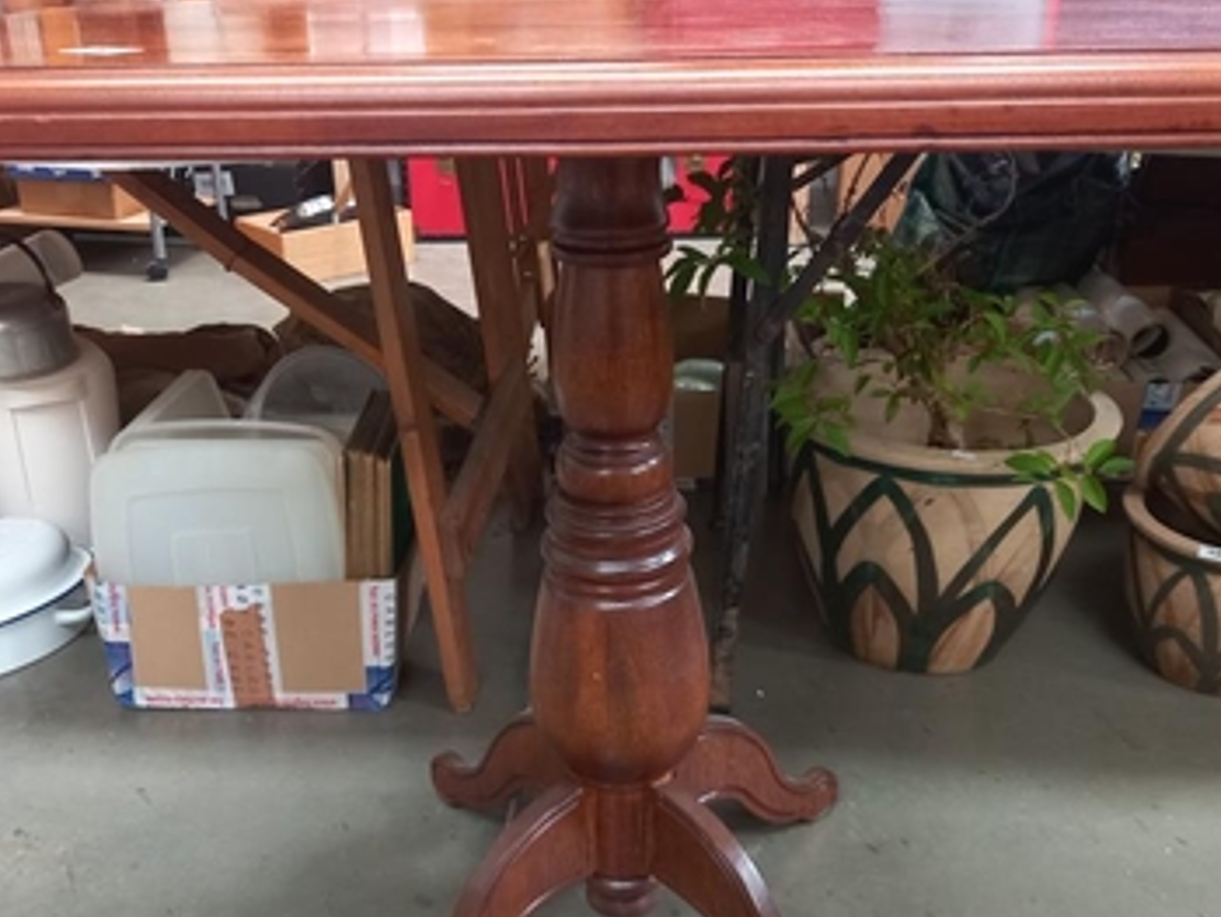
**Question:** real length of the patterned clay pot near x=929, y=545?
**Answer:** 0.33 metres

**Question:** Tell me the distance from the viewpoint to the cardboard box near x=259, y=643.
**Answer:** 1.67 metres

